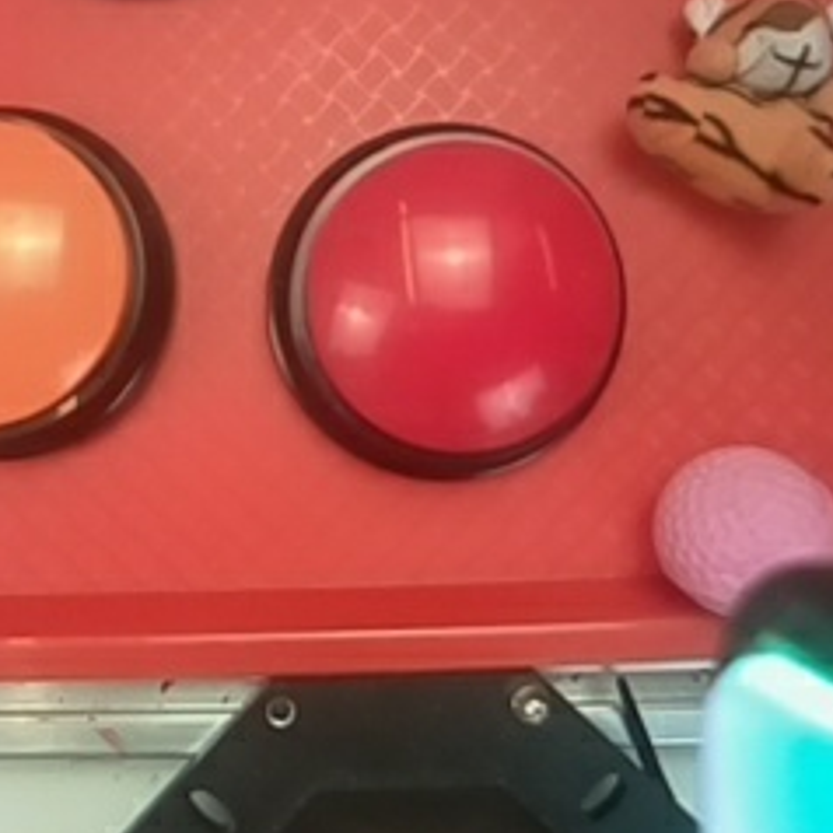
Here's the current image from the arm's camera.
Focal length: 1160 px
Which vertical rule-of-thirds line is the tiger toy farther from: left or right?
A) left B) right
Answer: A) left
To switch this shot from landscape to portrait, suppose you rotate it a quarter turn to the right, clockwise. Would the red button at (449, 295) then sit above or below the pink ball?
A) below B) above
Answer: B) above
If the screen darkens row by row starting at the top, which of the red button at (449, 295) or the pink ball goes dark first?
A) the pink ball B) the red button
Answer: B) the red button
